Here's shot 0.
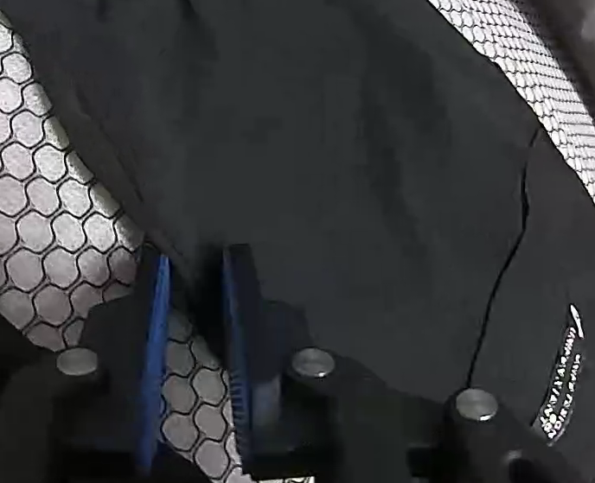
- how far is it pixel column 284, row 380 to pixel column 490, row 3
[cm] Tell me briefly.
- They're about 32.6 centimetres apart.
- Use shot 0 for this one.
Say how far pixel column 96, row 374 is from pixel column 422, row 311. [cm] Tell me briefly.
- My estimate is 14.4 centimetres.
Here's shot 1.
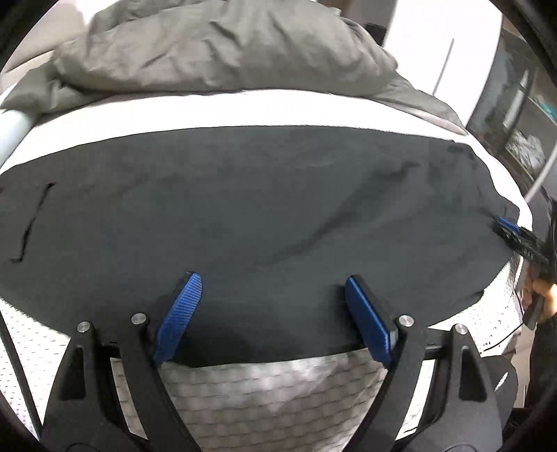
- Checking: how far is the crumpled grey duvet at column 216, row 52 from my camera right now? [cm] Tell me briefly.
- Maybe 33.4 centimetres.
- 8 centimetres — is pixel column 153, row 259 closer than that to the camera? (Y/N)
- N
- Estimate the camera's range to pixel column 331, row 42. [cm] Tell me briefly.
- Approximately 34.1 centimetres.
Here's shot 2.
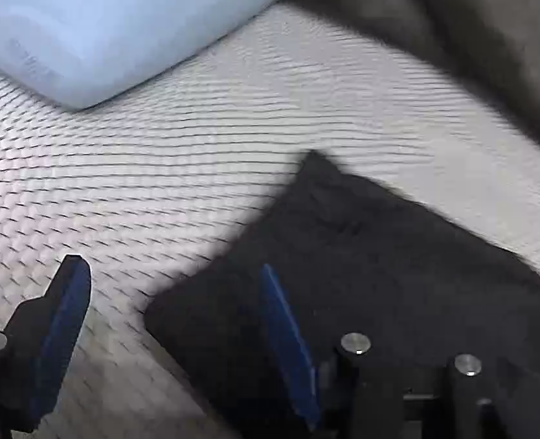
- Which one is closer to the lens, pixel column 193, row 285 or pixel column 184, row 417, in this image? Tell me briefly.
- That would be pixel column 184, row 417.
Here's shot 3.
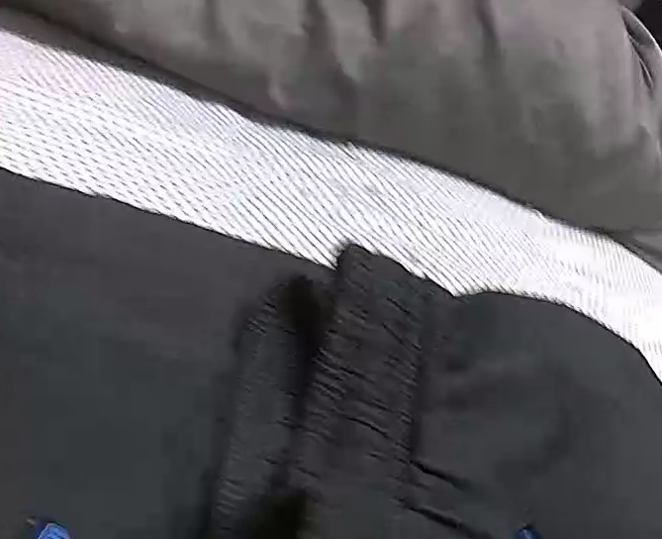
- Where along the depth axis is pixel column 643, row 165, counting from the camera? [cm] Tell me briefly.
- It's about 58.1 centimetres away.
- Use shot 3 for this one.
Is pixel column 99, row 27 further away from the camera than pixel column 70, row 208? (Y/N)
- Y
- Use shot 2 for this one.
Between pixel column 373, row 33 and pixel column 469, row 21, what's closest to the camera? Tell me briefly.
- Pixel column 469, row 21 is closest.
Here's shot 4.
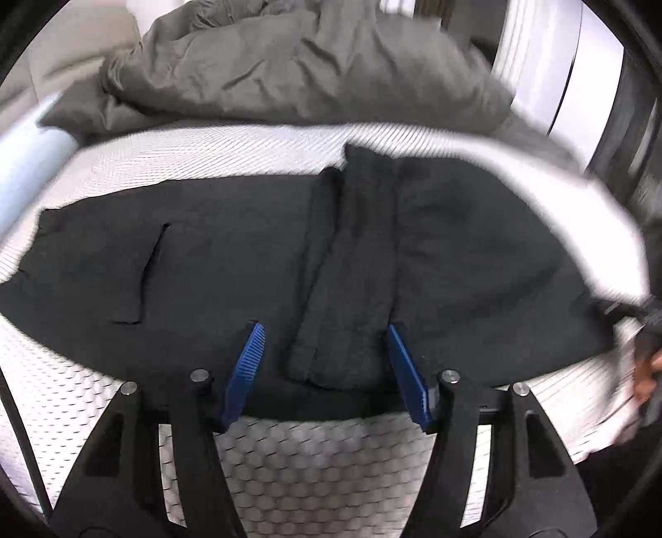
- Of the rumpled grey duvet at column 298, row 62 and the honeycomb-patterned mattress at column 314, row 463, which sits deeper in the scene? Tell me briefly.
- My answer is the rumpled grey duvet.
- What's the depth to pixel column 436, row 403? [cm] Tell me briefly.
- Close to 6.6 centimetres.
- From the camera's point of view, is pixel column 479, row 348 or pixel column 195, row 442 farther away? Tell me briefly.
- Pixel column 479, row 348, it's more distant.
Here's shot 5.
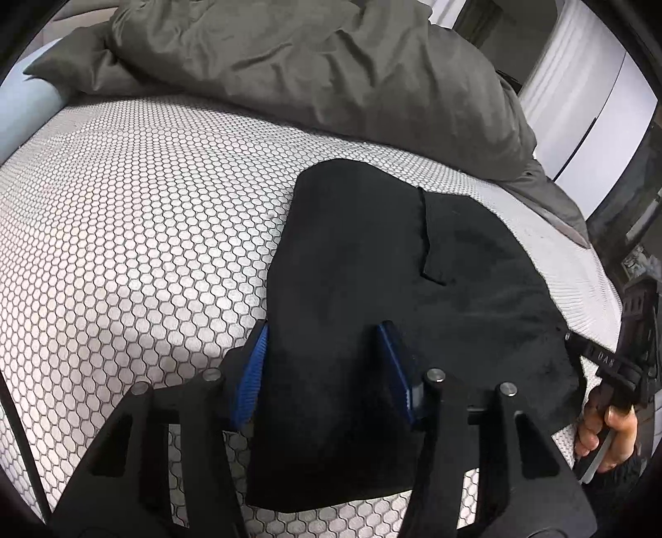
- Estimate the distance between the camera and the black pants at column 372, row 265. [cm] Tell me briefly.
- I'd say 15.5 centimetres.
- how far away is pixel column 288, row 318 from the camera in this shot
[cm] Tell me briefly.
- 13.4 centimetres, roughly.
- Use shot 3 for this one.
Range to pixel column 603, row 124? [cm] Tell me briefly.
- Depth: 55.8 centimetres.
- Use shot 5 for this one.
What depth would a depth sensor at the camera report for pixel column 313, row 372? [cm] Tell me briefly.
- I'd say 12.1 centimetres.
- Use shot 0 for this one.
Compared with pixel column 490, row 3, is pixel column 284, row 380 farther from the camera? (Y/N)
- N
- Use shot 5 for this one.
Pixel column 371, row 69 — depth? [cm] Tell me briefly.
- Roughly 34.3 centimetres.
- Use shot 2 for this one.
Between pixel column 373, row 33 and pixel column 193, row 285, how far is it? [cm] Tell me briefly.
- Estimated: 42.1 centimetres.
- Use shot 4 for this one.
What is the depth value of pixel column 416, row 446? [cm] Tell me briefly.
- Around 11.4 centimetres.
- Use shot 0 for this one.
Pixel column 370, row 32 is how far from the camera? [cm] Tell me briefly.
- About 21.8 centimetres.
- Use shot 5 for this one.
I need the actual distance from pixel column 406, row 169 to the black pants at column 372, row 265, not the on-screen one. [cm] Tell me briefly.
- Close to 30.3 centimetres.
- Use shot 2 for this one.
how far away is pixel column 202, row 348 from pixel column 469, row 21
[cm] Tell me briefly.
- It comes to 47.1 centimetres.
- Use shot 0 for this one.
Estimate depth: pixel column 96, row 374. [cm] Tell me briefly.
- The depth is 7.4 centimetres.
